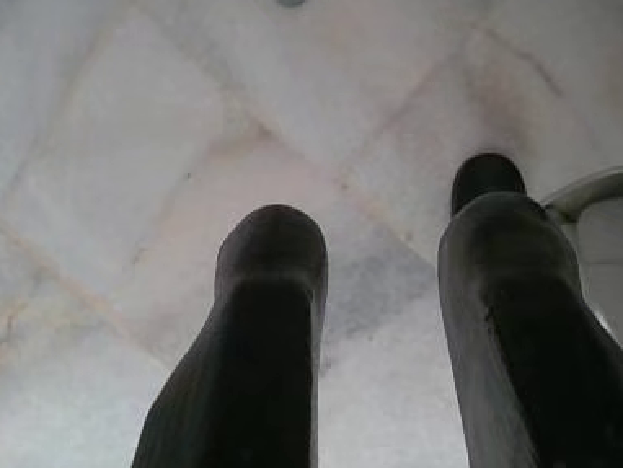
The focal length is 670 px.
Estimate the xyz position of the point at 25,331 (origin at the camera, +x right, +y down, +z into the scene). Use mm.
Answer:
(-278, 95, 660)

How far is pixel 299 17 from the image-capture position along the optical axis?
59.4 cm

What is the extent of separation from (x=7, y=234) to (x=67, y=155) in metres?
0.098

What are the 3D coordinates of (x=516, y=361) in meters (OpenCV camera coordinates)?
(0.020, 0.012, 0.065)

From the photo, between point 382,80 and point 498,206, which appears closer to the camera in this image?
point 498,206

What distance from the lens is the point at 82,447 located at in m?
0.666

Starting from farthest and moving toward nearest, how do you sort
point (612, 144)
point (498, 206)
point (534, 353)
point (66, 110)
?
point (66, 110), point (612, 144), point (498, 206), point (534, 353)

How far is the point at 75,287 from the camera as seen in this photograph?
2.126 feet

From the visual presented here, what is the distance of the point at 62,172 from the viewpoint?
25.05 inches

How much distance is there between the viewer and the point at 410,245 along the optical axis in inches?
23.79

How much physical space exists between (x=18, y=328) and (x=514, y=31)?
54.3 cm

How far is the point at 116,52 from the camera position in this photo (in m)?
0.616

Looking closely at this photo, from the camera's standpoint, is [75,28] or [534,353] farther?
[75,28]

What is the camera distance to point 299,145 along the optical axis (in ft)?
1.987

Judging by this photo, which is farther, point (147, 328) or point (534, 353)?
point (147, 328)

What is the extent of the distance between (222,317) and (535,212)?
45 mm

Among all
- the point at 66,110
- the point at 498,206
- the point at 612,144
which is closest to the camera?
the point at 498,206

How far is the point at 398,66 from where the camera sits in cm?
58.8

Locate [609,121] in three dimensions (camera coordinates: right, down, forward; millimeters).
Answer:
(262, -99, 571)

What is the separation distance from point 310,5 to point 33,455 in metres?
0.511

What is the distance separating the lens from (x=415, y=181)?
1.958 ft

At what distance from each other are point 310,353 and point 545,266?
29 millimetres

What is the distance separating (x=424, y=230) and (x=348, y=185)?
0.081 metres
